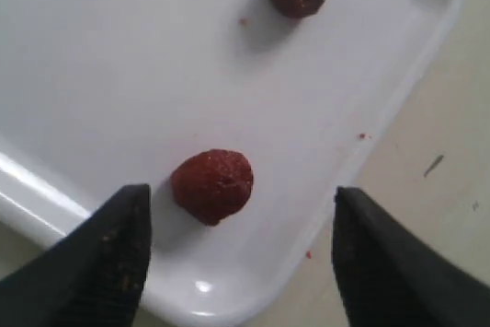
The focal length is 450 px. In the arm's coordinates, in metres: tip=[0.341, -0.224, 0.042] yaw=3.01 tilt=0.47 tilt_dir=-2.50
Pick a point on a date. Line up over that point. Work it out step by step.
Date: pixel (211, 186)
Going straight down, the gripper lands at: (211, 188)
Offset right in the image ≈ 0.001 m
Offset up in the image ≈ 0.001 m
Image right, in the arm's axes = (cos(yaw), sin(yaw)) = (cos(3.01), sin(3.01)) = (-0.991, 0.131)
Image up, in the arm's axes = (-sin(yaw), cos(yaw)) = (-0.131, -0.991)
Move = offset right * image right + offset up * image up = 0.001 * (-0.991, 0.131) + 0.001 * (-0.131, -0.991) = (-0.001, -0.001) m
Goal = tip + move = (0.341, -0.224) + (-0.001, -0.001) = (0.340, -0.225) m
Distance to move = sqrt((-0.001)^2 + (-0.001)^2) = 0.001 m
Lined up before the move (within 0.02 m)? 0.001 < 0.02, so yes
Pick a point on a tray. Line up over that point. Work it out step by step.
Tray: pixel (5, 175)
Going straight down, the gripper lands at: (211, 188)
Offset right in the image ≈ -0.064 m
Offset up in the image ≈ 0.006 m
Image right, in the arm's axes = (cos(yaw), sin(yaw)) = (cos(3.01), sin(3.01)) = (-0.991, 0.131)
Image up, in the arm's axes = (-sin(yaw), cos(yaw)) = (-0.131, -0.991)
Move = offset right * image right + offset up * image up = -0.064 * (-0.991, 0.131) + 0.006 * (-0.131, -0.991) = (0.063, -0.014) m
Goal = tip + move = (0.341, -0.224) + (0.063, -0.014) = (0.404, -0.238) m
Distance to move = sqrt(0.063^2 + (-0.014)^2) = 0.065 m
Lined up before the move (within 0.02 m)? 0.065 >= 0.02, so no
